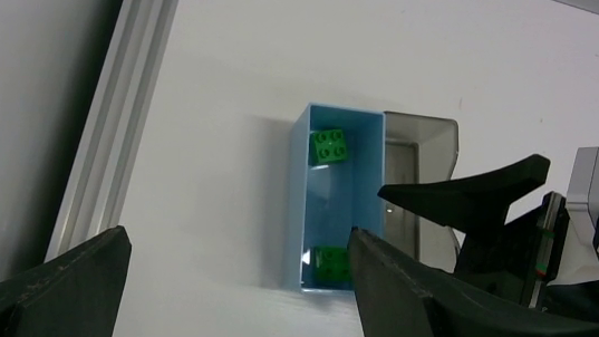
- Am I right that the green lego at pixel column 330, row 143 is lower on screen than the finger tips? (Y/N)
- N.
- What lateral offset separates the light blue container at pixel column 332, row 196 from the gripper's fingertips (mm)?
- Right by 87 mm.
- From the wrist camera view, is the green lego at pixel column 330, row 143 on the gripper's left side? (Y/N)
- N.
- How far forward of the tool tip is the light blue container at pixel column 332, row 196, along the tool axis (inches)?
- 7.8 in.
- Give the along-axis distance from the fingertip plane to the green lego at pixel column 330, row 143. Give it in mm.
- 231 mm.
